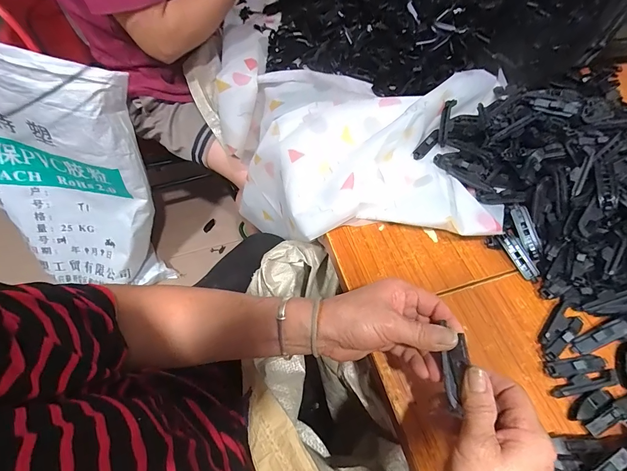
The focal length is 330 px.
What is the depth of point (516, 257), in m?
0.423
